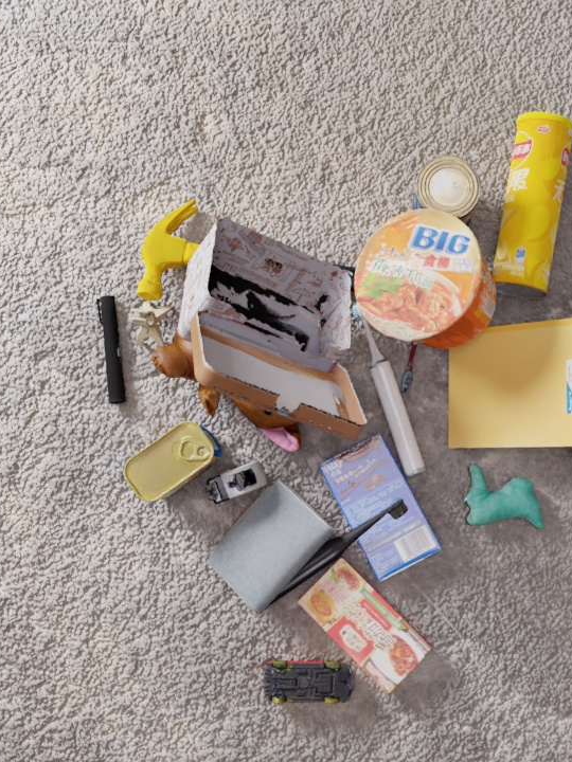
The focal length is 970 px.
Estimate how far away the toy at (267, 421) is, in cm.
112.7
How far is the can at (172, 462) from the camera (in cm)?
112.9
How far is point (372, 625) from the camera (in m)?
1.133
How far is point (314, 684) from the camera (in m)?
1.119
